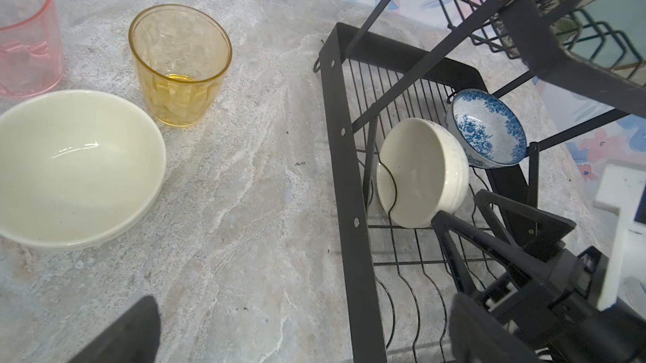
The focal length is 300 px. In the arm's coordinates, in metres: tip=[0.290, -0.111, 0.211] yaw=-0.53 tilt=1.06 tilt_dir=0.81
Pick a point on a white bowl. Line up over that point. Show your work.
White bowl: at (424, 157)
Going straight down, the gripper lands at: (210, 327)
Gap right in the picture ≈ 0.192 m
Gap up in the picture ≈ 0.147 m
Picture right, in the arm's axes = (cos(yaw), sin(yaw)) = (cos(-0.53), sin(-0.53)) = (0.863, -0.506)
Picture up, in the arm's axes = (-sin(yaw), cos(yaw)) = (0.506, 0.863)
Move = gap right × picture right + gap up × picture up = 0.192 × (0.863, -0.506) + 0.147 × (0.506, 0.863) = (0.240, 0.030) m
Target = tip + move = (0.290, -0.111) + (0.240, 0.030) = (0.530, -0.081) m
Length of the move = √(0.240² + 0.030²) = 0.242 m
Already lined up (within 0.02 m)? 0.242 ≥ 0.02, so no
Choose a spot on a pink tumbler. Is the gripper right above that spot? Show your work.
Pink tumbler: at (5, 44)
Going straight down, the gripper lands at: (210, 327)
Gap right in the picture ≈ -0.180 m
Gap up in the picture ≈ 0.163 m
Picture right, in the arm's axes = (cos(yaw), sin(yaw)) = (cos(-0.53), sin(-0.53)) = (0.863, -0.506)
Picture up, in the arm's axes = (-sin(yaw), cos(yaw)) = (0.506, 0.863)
Move = gap right × picture right + gap up × picture up = -0.180 × (0.863, -0.506) + 0.163 × (0.506, 0.863) = (-0.073, 0.232) m
Target = tip + move = (0.290, -0.111) + (-0.073, 0.232) = (0.217, 0.121) m
Length of the move = √((-0.073)² + 0.232²) = 0.243 m
Lined up (within 0.02 m)? 0.243 ≥ 0.02, so no
